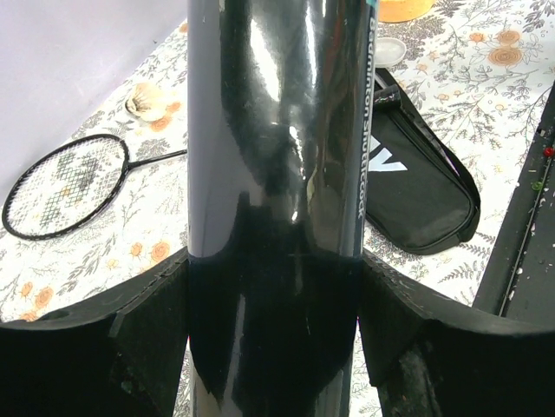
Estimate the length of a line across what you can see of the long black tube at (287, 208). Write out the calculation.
Real span ~ 5.9 cm
Edge pixels: (189, 208), (364, 208)
Span in the image = 364 - 189 = 175 px
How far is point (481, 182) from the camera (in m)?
0.375
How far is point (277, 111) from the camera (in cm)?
9.6
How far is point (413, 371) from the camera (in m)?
0.085
